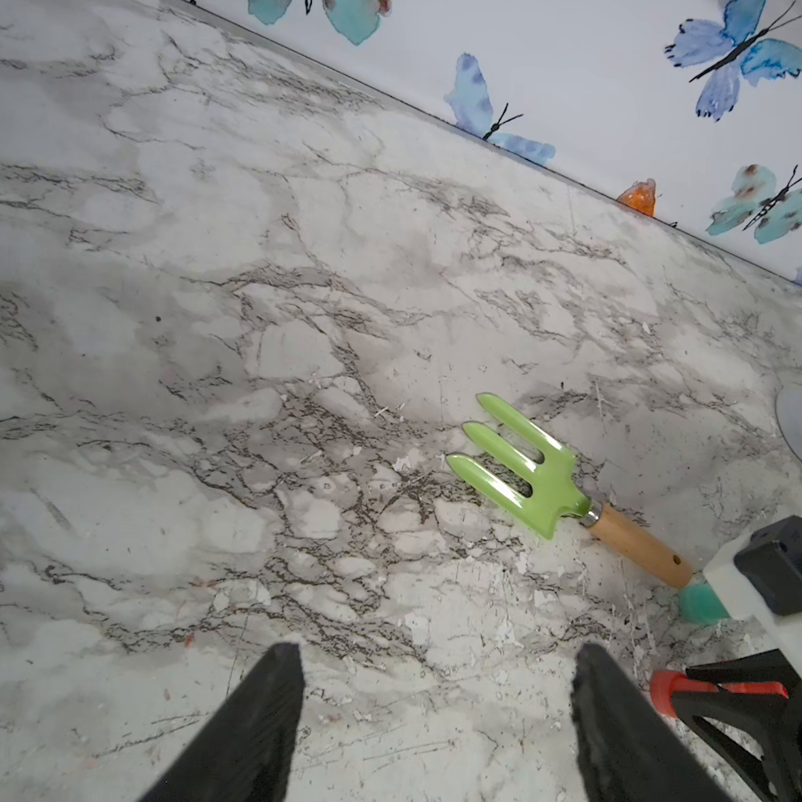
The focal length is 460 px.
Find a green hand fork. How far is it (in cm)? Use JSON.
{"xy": [555, 499], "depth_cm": 32.4}
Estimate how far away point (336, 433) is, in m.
0.283
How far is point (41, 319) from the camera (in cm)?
23.8
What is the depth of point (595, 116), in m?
0.452
